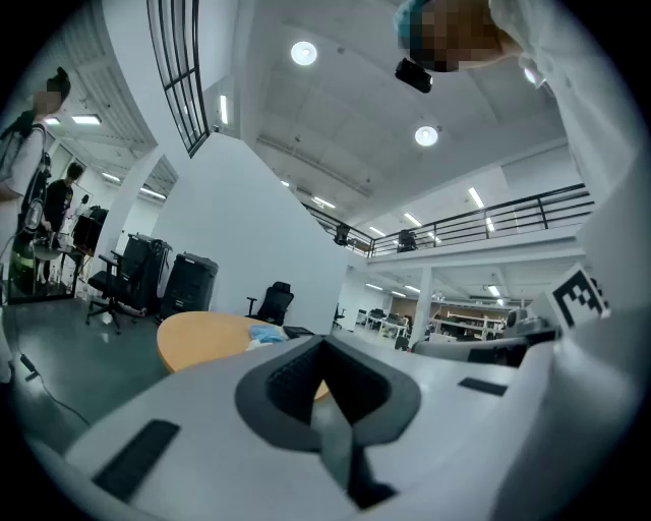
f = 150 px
between the point at <415, 284> and the point at <254, 215> which is further from camera
Answer: The point at <415, 284> lies farther out.
Give me the depth of the point at <308, 177>.
Answer: Looks like 6.11 m.
If you measured straight from the point at <308, 177> to the point at <296, 200> with a ruler, what would you get?
Answer: They're about 3.97 m apart.
